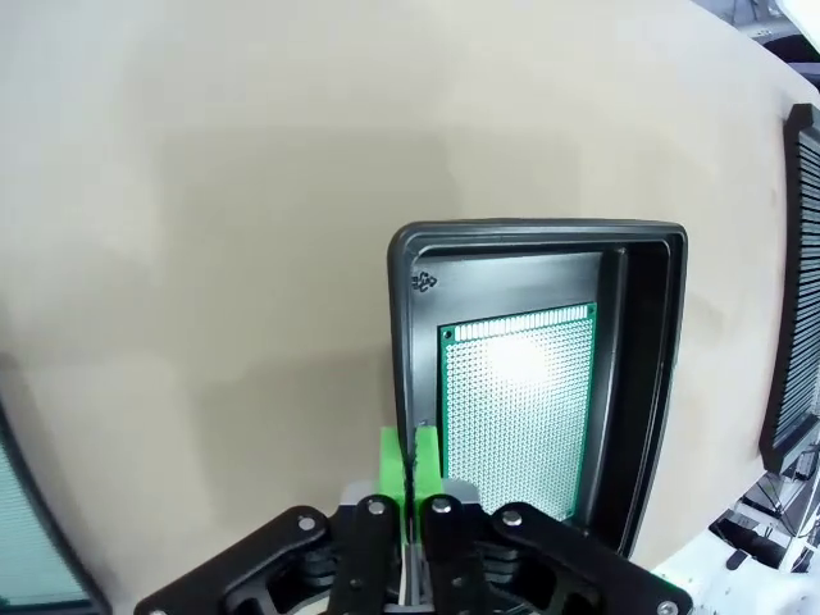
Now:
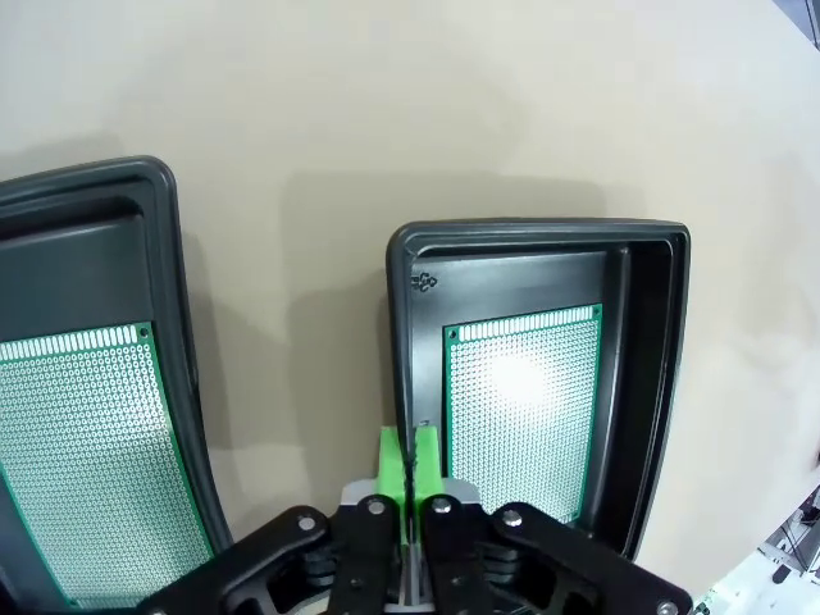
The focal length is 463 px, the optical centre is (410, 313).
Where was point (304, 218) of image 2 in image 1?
[73, 340]
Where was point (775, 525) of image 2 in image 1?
[706, 521]
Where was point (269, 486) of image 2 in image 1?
[100, 522]
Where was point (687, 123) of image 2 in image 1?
[463, 158]
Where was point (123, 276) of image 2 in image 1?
out of view
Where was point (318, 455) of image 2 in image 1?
[125, 501]
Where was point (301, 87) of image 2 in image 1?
[53, 243]
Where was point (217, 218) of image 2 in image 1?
[22, 348]
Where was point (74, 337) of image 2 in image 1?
out of view
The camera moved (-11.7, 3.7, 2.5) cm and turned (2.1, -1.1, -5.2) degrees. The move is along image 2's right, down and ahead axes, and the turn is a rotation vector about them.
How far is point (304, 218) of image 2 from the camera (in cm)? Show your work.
Same point in image 1: (73, 340)
Lens distortion: too large to triangulate
Estimated depth ≈ 15.0 cm
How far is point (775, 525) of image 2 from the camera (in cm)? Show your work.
Same point in image 1: (706, 521)
Lens distortion: too large to triangulate
Estimated depth ≈ 41.4 cm
